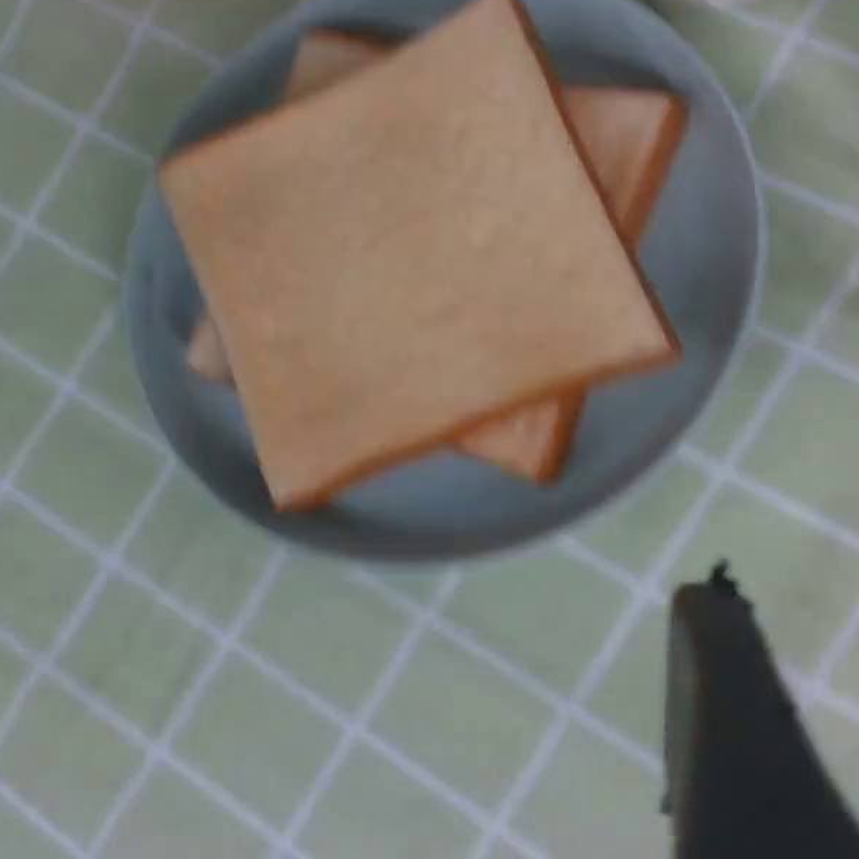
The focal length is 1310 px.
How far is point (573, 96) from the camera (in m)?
0.364
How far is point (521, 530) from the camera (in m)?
0.357
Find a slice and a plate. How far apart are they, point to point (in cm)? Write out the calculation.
Slice: at (422, 285), depth ≈ 35.4 cm
Plate: at (441, 509), depth ≈ 37.1 cm
Difference in the image plane ≈ 6.3 cm
Depth difference = 37.1 - 35.4 = 1.7 cm
Distance = sqrt(difference in the image plane^2 + depth difference^2) = sqrt(6.3^2 + 1.7^2) = 6.5 cm
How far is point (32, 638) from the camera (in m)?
0.418
